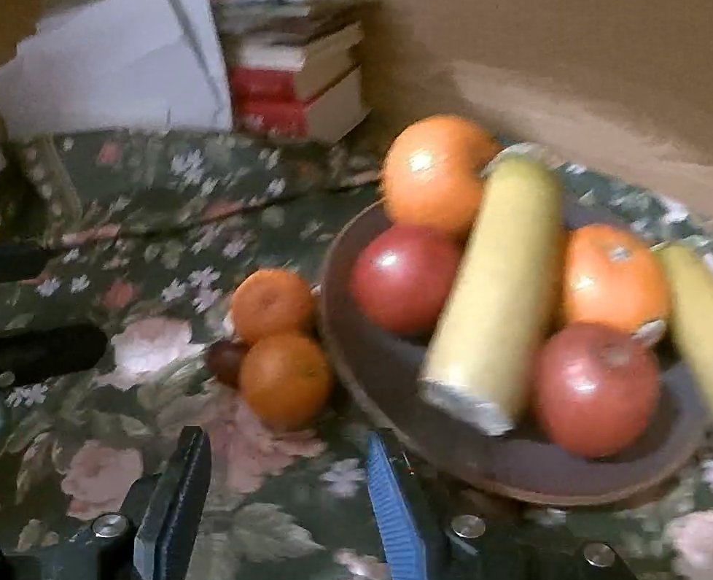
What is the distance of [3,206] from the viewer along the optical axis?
276 millimetres

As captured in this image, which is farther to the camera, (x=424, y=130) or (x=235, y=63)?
(x=235, y=63)

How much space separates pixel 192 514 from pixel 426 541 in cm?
4.8

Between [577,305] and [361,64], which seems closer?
[577,305]

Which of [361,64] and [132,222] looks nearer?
[132,222]

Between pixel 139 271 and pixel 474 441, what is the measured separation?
0.198 metres

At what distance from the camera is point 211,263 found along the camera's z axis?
243mm

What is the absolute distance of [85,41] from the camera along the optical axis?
27.7 centimetres

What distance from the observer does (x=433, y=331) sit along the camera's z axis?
0.180 meters

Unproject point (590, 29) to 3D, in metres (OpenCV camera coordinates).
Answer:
(0.181, -0.195, 0.263)

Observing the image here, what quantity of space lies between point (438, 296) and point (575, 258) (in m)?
0.060

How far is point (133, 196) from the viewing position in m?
0.295

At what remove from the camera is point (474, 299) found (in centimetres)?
15.4

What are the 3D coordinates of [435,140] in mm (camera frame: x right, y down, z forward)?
(38, -69, 200)

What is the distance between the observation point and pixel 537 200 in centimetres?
16.7

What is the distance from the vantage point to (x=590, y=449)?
0.129m

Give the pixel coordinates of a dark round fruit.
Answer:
(227, 360)

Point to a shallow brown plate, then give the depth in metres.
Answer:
[517, 465], 0.139 metres
